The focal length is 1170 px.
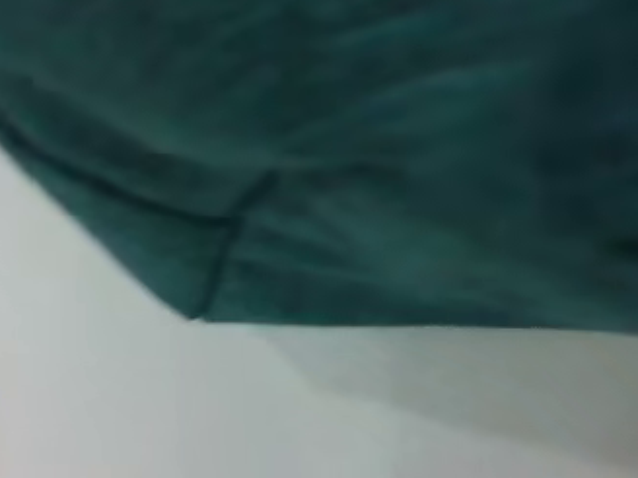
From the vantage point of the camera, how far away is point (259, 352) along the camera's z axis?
0.231 metres

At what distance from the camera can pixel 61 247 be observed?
0.242 meters

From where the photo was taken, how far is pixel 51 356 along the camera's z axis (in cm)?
23.9

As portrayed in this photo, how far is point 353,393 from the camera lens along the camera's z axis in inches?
8.93

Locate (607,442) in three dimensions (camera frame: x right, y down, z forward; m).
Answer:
(0.053, 0.037, 0.214)

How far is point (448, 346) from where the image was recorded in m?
0.223

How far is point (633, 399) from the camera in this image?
0.704 ft

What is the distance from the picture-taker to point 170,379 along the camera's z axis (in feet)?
0.767

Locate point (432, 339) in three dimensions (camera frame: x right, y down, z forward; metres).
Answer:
(0.022, 0.019, 0.224)

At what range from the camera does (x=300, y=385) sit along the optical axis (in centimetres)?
22.9

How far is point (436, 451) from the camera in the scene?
0.727ft

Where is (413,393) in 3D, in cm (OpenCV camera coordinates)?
(1.8, 2.9, 22.5)

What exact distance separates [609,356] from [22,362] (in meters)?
0.114
